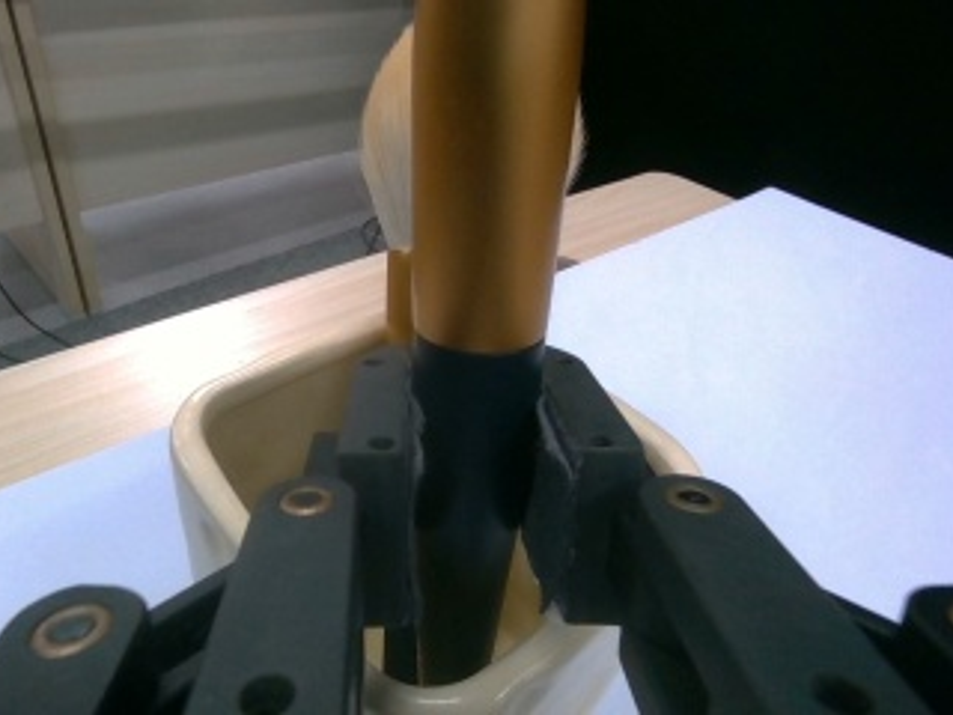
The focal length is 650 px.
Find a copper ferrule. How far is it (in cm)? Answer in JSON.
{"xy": [495, 46], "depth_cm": 6.8}
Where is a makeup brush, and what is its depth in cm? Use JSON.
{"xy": [385, 111], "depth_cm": 12.8}
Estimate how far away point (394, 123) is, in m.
0.115
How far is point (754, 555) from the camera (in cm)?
6.1
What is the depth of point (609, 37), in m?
1.219
